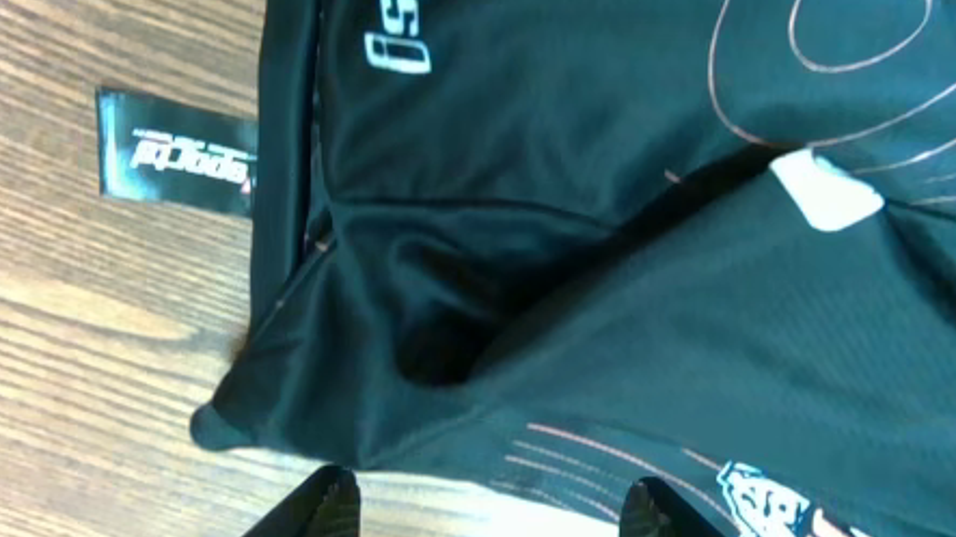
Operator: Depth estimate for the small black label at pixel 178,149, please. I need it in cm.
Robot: 19 cm
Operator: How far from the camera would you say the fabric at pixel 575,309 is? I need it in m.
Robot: 0.18 m
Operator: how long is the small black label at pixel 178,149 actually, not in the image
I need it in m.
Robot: 0.04 m
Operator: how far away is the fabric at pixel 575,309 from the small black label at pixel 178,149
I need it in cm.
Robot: 12 cm
